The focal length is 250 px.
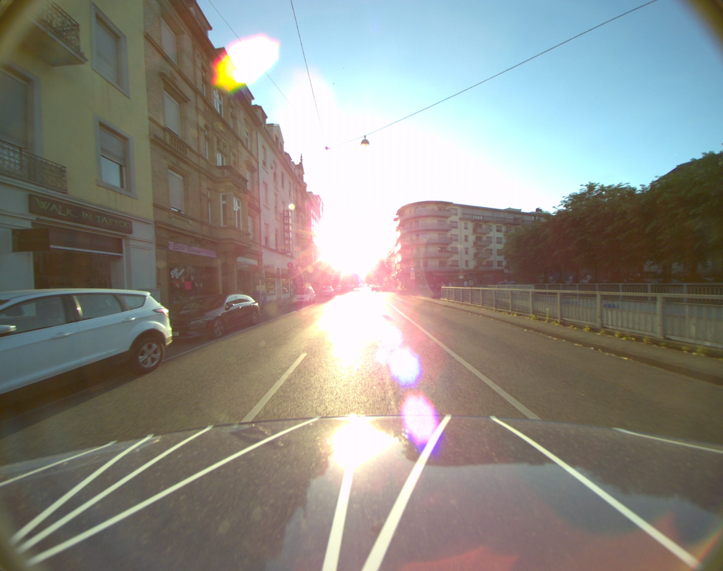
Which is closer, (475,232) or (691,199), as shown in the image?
(691,199)

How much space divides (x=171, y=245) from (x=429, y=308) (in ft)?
47.7

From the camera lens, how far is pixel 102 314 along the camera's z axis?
17.9 ft

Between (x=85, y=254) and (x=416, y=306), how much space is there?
1662 cm

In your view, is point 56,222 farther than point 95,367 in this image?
Yes

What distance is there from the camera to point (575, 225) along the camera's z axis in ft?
65.8

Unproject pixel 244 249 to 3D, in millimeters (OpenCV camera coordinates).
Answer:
(-8250, -2709, 17627)

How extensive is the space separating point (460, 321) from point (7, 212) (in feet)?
47.1

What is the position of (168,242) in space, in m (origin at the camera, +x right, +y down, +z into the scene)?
(-9.11, -2.14, 11.91)

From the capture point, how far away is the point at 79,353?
3815 mm

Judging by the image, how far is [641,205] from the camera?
15.3m

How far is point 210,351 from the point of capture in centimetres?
702

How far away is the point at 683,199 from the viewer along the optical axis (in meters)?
13.3

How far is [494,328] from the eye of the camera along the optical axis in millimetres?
8983

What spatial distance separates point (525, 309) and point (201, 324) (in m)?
11.2

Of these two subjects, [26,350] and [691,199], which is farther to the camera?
[691,199]

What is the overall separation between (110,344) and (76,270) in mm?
10301

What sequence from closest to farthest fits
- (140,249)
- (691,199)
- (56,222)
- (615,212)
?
(56,222), (140,249), (691,199), (615,212)

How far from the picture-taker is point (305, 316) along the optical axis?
1425cm

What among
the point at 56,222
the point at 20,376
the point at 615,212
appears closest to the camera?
the point at 20,376

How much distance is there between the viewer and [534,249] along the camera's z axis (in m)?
22.7

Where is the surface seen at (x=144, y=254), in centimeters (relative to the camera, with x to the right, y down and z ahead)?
(-920, -141, 1068)

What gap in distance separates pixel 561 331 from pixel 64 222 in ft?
50.8
